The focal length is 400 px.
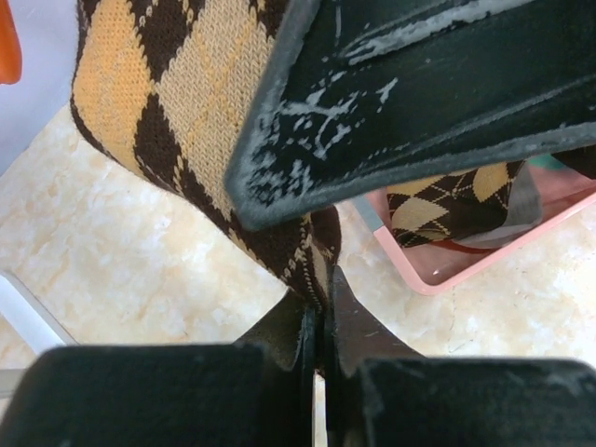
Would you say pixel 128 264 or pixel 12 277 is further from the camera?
pixel 12 277

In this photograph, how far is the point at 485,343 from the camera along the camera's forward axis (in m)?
0.337

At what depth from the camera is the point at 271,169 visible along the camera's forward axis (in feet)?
0.216

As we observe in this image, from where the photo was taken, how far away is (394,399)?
0.100 ft

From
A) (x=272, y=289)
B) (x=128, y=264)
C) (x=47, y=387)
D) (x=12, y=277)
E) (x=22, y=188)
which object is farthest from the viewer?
(x=22, y=188)

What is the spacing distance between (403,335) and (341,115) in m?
0.332

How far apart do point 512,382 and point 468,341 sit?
0.349m

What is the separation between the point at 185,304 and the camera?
1.416 feet

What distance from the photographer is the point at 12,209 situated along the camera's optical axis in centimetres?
54.3

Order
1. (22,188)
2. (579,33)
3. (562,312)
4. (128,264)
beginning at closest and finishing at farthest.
(579,33) < (562,312) < (128,264) < (22,188)

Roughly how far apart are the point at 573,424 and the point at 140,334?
0.462 metres

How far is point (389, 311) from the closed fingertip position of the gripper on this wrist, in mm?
240

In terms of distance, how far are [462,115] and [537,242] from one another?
343mm

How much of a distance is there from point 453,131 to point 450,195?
0.965ft

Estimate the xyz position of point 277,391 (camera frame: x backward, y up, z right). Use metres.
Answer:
(-0.043, -0.018, -0.002)

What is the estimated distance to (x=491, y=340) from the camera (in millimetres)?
336

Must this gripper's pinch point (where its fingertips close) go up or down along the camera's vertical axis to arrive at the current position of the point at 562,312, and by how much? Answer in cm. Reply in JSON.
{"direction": "down", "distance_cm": 5.6}

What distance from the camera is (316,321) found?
9.4 cm

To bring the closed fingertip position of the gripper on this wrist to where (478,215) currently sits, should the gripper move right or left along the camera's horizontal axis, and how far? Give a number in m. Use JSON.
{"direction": "right", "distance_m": 0.141}

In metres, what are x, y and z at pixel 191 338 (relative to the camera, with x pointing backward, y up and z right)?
(-0.419, -0.118, -0.109)

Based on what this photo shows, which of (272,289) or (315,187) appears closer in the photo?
(315,187)

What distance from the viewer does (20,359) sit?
473mm

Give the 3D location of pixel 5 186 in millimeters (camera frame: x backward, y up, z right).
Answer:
(-560, 50, -393)

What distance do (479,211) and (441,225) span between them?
3.5 centimetres

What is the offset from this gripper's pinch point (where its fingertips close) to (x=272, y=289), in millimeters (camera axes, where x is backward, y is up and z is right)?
(-258, -47, -34)

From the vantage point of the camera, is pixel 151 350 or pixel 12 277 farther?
pixel 12 277

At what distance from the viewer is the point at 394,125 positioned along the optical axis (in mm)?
62
